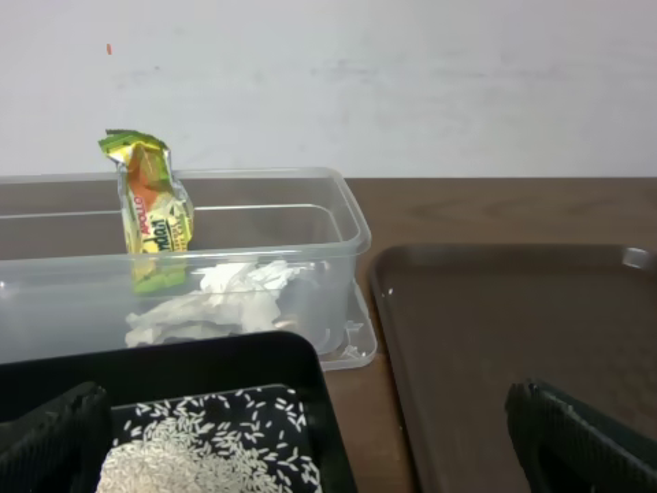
How far is it, along the gripper's heading, from the fingertips to the yellow-green snack wrapper? I need it in mm. Reply in plain English. 273 millimetres more.
Current distance from fingertips to the white tissue? I need it in mm. Reply in plain English. approx 195 millimetres
In which direction and by how much should the end effector translate sideways to align with the yellow-green snack wrapper? I need it in mm. Reply in plain English. 124 millimetres to the left, approximately.
